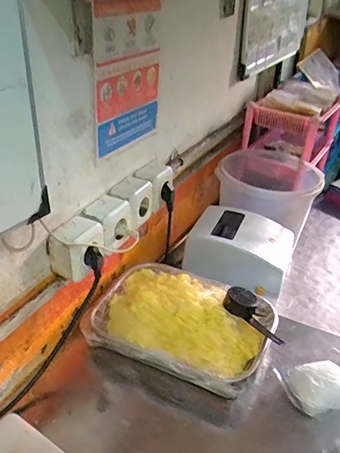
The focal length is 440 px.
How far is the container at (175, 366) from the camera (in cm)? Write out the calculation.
Edges: (99, 298), (262, 360)
Real span ≈ 30.7 cm
Span in pixels = √((262 − 99)² + (360 − 298)²) = 174 px
Depth = focal length × real span / span in pixels = 440 × 30.7 / 174 = 77.6 cm
